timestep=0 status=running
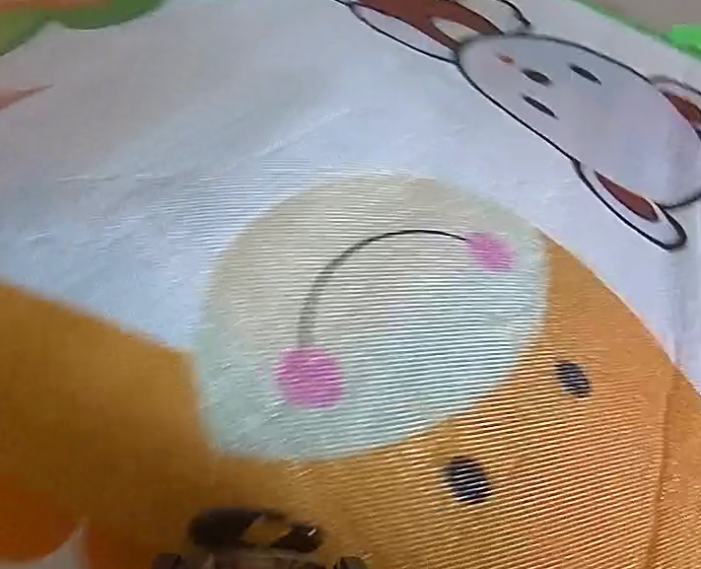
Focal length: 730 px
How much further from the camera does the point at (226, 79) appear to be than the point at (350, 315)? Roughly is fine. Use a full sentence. Relative to the point at (350, 315), the point at (226, 79) is further back by 7 cm.
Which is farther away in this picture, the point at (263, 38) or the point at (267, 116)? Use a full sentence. Looking at the point at (263, 38) and the point at (267, 116), the one further back is the point at (263, 38).
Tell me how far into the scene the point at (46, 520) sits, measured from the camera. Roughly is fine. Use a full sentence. The depth of the point at (46, 520) is 15 cm.
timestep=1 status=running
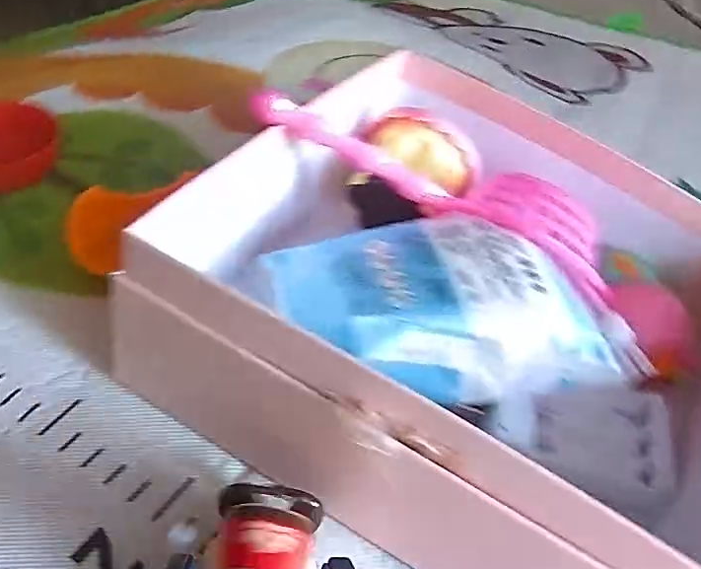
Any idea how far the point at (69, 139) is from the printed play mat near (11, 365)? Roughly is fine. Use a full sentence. Taking depth into account, the point at (69, 139) and the printed play mat near (11, 365) are 15 cm apart.
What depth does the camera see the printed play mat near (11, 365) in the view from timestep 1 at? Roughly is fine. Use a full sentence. The distance from the camera to the printed play mat near (11, 365) in the view from timestep 1 comes out to 24 cm.
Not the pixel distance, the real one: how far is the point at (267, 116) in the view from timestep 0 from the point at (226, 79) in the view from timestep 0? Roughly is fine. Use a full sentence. distance from the point at (267, 116) in the view from timestep 0 to the point at (226, 79) in the view from timestep 0 is roughly 3 cm
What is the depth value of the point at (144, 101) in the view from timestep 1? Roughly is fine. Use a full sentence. The point at (144, 101) in the view from timestep 1 is at a depth of 39 cm.
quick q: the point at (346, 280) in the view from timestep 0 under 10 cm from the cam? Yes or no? No.
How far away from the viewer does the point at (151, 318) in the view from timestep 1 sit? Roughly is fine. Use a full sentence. The camera sees the point at (151, 318) in the view from timestep 1 at a depth of 21 cm.
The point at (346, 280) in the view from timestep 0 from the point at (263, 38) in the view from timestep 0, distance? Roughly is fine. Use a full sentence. The estimated distance from the point at (263, 38) in the view from timestep 0 to the point at (346, 280) in the view from timestep 0 is 15 cm.
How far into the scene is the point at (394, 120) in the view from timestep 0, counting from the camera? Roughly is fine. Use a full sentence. The point at (394, 120) in the view from timestep 0 has a depth from the camera of 30 cm.
